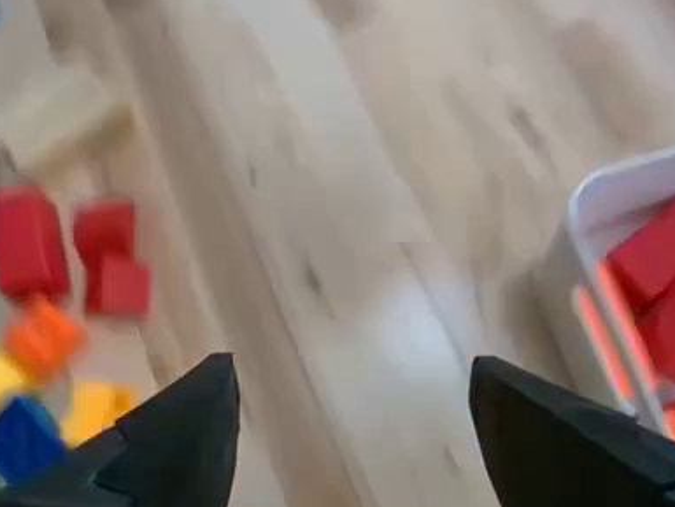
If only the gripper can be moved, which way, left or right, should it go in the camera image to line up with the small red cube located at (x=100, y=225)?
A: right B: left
B

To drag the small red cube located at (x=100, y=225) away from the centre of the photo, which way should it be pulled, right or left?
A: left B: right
A

